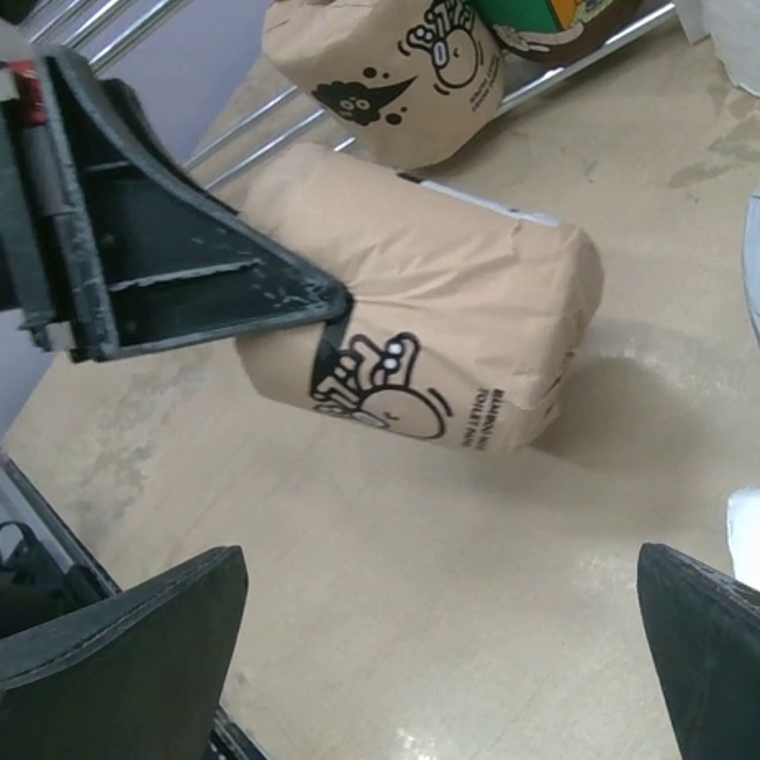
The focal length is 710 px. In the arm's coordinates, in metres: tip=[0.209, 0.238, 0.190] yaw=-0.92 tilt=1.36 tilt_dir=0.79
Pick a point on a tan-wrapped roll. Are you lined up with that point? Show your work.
Tan-wrapped roll: at (475, 277)
Spot straight below the gripper: (686, 682)
Offset right in the picture ≈ -0.016 m
Offset up in the picture ≈ 0.121 m
Picture right, in the arm's axes = (cos(yaw), sin(yaw)) = (cos(-0.92), sin(-0.92)) = (0.606, -0.796)
Picture up, in the arm's axes = (-sin(yaw), cos(yaw)) = (0.796, 0.606)
Move = offset right * picture right + offset up * picture up = -0.016 * (0.606, -0.796) + 0.121 * (0.796, 0.606) = (0.087, 0.086) m
Target = tip + move = (0.209, 0.238) + (0.087, 0.086) = (0.296, 0.324) m
Length of the move = sqrt(0.087^2 + 0.086^2) = 0.122 m
Lined up (within 0.02 m)? 0.122 >= 0.02, so no
